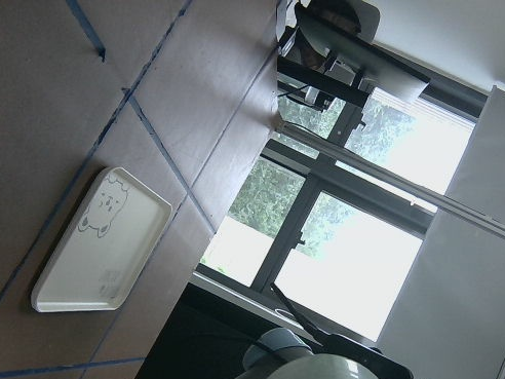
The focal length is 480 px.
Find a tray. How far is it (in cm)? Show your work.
Position in the image: (93, 267)
Opposite edges: (69, 311), (141, 182)
Size in pixels = sqrt((141 - 69)**2 + (311 - 182)**2) = 148 px
Real size ~ 22.3 cm
Distance = focal length * real size / size in pixels = 480 * 22.3 / 148 = 72.3 cm
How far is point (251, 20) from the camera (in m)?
0.891
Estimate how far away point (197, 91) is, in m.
0.810
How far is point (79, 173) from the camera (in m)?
0.589
